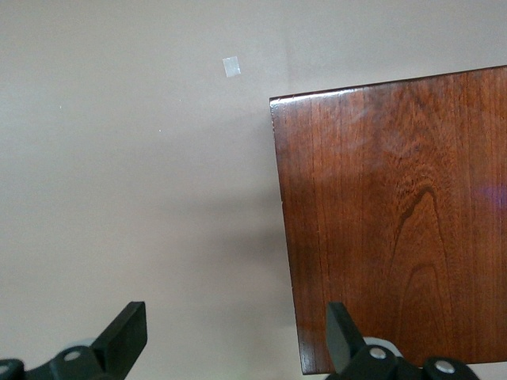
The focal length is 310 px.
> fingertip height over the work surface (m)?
0.182 meters.
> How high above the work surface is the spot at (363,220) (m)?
0.000 meters.
